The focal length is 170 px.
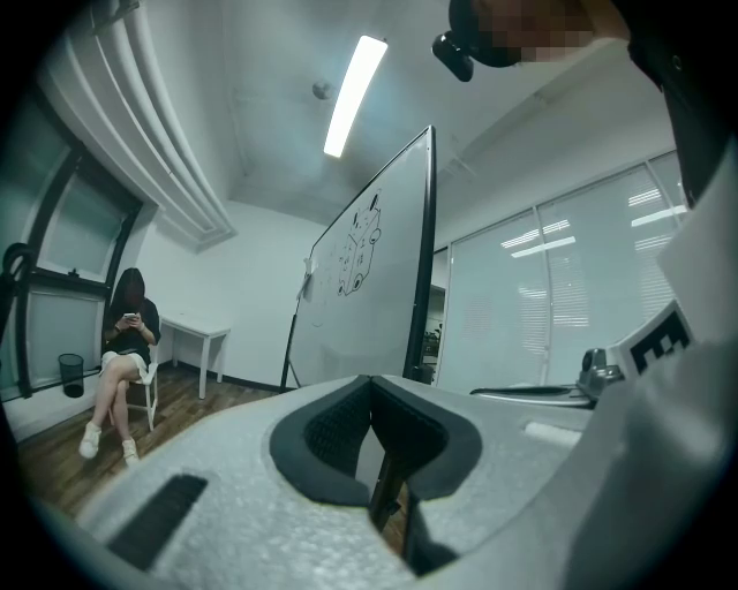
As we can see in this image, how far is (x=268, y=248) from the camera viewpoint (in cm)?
222.4

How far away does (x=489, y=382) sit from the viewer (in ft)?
4.452

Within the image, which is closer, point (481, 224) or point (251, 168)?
point (481, 224)

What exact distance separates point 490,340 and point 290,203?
3.221 m

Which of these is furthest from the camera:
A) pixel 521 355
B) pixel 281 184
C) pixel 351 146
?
pixel 281 184

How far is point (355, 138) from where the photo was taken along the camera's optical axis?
1893 millimetres

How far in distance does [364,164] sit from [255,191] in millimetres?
1774

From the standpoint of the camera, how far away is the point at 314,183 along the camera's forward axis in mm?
2623

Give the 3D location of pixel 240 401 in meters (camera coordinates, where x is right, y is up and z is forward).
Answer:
(-1.486, -1.276, 1.543)

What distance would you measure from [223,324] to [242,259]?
917mm

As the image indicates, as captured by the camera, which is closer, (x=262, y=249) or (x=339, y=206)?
(x=262, y=249)

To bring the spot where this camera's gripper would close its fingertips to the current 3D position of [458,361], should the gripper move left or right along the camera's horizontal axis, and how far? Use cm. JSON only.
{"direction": "right", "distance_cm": 96.2}

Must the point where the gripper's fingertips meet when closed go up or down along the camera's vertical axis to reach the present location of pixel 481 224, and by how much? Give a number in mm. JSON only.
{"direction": "up", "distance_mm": 900}

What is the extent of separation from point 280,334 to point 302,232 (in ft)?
4.949

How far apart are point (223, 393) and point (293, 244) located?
2.176m

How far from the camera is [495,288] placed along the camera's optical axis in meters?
1.545

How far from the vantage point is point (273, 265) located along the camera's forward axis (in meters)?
2.229

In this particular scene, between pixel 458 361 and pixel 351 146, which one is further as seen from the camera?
pixel 351 146

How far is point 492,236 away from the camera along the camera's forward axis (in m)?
1.659

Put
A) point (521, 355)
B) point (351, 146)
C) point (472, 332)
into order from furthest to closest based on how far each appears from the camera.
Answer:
point (351, 146) > point (472, 332) > point (521, 355)

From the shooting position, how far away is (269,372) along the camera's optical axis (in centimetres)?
206.0

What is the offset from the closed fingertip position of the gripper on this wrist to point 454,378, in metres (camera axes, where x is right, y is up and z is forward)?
(0.930, -0.900, 1.567)

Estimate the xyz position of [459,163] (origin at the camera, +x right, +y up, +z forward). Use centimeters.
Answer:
(132.1, 188.3, 203.5)

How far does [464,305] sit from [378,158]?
7.703 feet

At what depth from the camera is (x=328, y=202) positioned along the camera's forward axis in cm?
268.4

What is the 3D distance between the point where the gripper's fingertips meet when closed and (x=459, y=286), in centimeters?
210.9

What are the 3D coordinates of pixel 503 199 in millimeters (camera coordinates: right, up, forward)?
(1597, 1094, 1629)
